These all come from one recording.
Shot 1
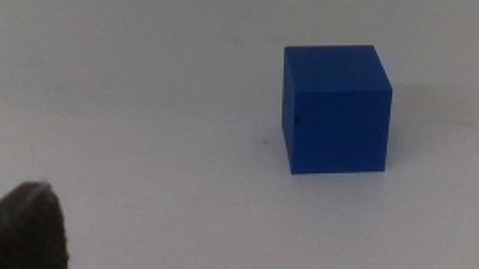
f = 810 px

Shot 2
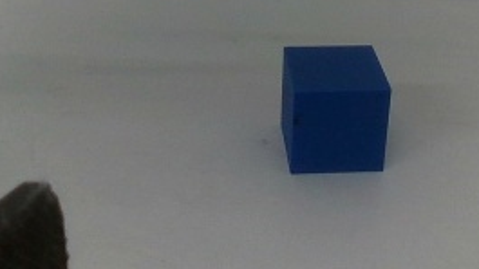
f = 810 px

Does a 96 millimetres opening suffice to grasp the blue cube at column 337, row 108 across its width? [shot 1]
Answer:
yes
